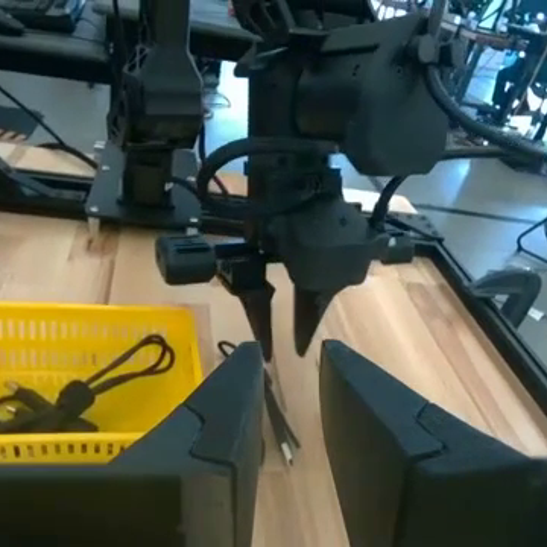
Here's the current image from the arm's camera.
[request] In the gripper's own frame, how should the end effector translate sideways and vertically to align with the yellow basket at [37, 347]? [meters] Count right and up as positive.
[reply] -0.16, -0.12
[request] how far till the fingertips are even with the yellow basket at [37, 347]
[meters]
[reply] 0.22
